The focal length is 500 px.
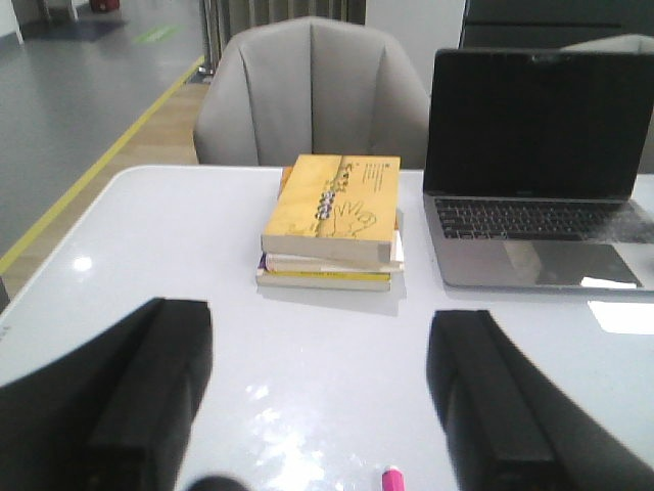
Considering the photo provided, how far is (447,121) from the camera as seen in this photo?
2.284 ft

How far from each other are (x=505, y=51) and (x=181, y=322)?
26.08 inches

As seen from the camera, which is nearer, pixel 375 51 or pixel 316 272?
pixel 316 272

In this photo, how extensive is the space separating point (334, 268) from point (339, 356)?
0.357 ft

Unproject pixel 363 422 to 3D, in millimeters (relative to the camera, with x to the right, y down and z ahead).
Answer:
(30, 171, 431)

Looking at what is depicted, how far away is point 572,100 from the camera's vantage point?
68.3cm

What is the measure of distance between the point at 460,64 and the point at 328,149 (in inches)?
18.65

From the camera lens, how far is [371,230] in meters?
0.554

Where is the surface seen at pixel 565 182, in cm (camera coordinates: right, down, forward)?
(34.4, -5.8, 73.0)

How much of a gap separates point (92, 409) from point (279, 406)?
392 millimetres

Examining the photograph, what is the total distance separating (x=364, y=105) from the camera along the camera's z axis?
104.0 cm

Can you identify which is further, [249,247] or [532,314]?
[249,247]

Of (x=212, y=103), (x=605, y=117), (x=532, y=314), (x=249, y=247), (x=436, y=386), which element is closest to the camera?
(x=436, y=386)

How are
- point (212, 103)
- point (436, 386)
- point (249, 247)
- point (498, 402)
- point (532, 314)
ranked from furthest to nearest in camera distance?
point (212, 103) > point (249, 247) > point (532, 314) > point (436, 386) > point (498, 402)

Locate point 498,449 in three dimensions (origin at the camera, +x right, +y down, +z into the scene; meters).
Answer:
(0.024, 0.032, 0.071)

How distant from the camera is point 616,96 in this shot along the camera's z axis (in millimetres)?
680

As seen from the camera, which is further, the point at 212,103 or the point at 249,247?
the point at 212,103

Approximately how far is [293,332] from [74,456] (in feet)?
1.495

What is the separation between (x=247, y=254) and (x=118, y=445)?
560 mm

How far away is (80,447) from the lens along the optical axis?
0.071 meters

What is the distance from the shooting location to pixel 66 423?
69 millimetres

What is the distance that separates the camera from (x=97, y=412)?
0.077 metres

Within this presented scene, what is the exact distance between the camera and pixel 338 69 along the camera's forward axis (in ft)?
3.392
